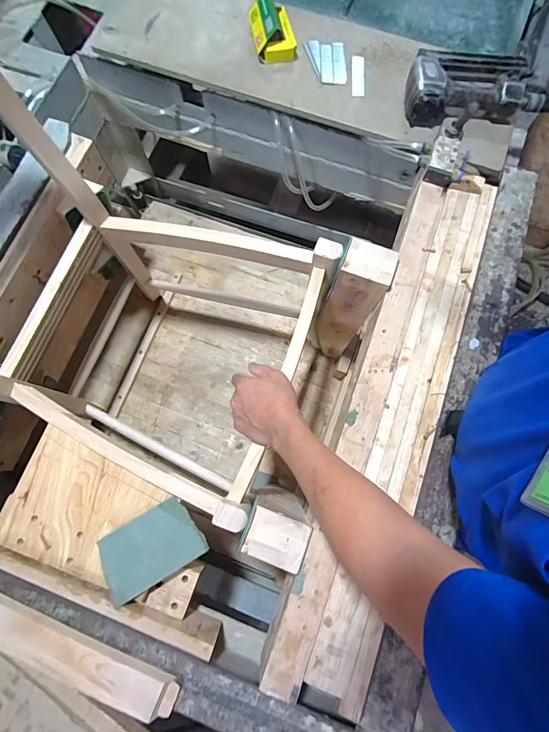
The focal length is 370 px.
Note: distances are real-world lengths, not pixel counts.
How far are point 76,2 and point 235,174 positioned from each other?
2.115 ft

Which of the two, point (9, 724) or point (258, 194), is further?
point (258, 194)

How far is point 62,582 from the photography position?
1.687 ft

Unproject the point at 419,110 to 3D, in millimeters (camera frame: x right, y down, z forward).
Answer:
(259, -458, 654)

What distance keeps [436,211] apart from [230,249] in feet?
1.168

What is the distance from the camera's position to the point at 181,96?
2.590 ft

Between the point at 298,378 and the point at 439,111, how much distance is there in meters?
0.642

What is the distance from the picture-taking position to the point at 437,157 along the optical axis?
0.612 metres

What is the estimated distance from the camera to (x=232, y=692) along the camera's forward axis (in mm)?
456

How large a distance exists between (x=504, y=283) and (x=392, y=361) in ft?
0.763

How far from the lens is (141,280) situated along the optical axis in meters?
0.873

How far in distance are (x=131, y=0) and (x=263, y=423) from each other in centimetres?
97.3

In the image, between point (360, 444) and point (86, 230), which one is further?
point (86, 230)

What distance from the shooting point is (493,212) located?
2.033ft

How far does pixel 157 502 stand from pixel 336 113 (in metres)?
0.751

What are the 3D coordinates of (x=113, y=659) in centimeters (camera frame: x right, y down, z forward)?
(-19.8, 36.2, 45.0)

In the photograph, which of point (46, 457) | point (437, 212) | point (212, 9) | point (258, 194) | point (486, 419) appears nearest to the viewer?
point (486, 419)

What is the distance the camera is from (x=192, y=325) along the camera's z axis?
1041mm

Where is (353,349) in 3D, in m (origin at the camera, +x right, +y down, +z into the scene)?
(0.204, -0.044, 0.944)

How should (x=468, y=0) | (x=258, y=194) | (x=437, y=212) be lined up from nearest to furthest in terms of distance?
(x=437, y=212)
(x=468, y=0)
(x=258, y=194)

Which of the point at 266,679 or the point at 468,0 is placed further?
the point at 468,0

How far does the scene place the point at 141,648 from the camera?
1.538ft

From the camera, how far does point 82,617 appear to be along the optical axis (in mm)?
478
